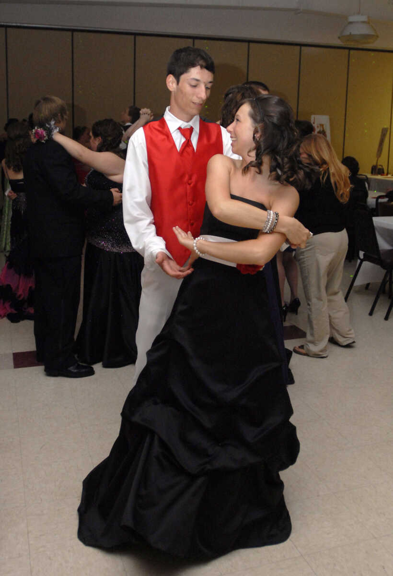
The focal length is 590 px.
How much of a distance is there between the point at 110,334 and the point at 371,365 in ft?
5.54

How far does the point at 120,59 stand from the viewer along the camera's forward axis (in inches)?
361

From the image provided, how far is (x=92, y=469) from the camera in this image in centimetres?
242

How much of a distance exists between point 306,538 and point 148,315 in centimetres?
103

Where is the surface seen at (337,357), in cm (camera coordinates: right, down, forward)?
(95, 47, 396)

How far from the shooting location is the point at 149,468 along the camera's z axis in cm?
192

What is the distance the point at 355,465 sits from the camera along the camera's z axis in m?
2.60

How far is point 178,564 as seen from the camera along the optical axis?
1.98m

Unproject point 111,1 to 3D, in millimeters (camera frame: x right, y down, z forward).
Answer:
(-1174, -3977, 8188)

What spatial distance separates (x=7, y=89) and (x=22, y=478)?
777 cm

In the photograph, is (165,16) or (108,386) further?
(165,16)

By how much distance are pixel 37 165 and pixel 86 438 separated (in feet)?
4.97

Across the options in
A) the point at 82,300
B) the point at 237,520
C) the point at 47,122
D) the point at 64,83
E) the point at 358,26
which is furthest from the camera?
the point at 64,83

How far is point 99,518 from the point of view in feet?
6.91

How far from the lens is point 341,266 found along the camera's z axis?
3.99 meters

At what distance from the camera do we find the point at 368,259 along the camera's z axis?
506 cm

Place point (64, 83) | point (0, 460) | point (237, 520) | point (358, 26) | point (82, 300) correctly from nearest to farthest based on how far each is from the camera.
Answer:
point (237, 520) < point (0, 460) < point (82, 300) < point (358, 26) < point (64, 83)

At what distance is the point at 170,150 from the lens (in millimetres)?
2346

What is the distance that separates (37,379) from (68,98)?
6.65 metres

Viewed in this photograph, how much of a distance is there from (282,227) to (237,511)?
3.15ft

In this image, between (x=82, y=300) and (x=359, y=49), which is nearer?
(x=82, y=300)

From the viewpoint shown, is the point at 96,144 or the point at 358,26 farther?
the point at 358,26

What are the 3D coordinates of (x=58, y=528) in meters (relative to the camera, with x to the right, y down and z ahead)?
(-0.50, 0.88, 2.15)
